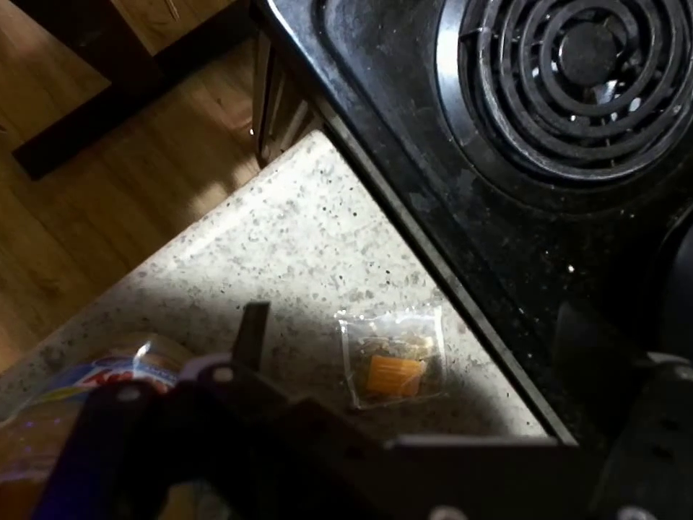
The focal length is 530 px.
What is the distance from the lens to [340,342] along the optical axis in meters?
0.371

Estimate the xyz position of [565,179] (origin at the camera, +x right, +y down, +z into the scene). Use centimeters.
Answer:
(13.6, -5.0, 34.0)

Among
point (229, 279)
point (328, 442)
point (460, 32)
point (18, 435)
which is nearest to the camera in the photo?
point (328, 442)

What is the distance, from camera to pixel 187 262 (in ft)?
1.133

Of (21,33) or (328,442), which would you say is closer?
(328,442)

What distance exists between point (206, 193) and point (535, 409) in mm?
900

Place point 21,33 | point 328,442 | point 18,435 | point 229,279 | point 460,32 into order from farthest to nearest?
point 21,33 → point 229,279 → point 460,32 → point 18,435 → point 328,442

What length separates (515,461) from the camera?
3.68 inches

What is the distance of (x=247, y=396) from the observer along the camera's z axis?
106mm

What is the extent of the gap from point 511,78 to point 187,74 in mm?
925

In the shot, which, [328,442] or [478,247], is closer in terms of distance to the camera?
[328,442]

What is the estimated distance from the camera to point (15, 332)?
110.8 cm

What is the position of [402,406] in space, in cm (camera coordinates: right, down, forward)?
(4.0, 10.6, 38.3)

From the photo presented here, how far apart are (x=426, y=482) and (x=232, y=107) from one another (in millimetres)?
1150

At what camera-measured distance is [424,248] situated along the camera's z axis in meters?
0.351

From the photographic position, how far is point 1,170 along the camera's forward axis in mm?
1067

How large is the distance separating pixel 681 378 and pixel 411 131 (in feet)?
0.735

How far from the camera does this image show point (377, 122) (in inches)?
12.07

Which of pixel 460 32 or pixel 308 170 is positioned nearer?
pixel 460 32

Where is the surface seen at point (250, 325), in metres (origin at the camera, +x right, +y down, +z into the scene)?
(-0.025, 0.017, 0.139)

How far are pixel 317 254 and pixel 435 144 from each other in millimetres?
106

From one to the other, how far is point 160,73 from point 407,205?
33.88 inches

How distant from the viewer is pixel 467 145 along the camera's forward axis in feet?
1.072
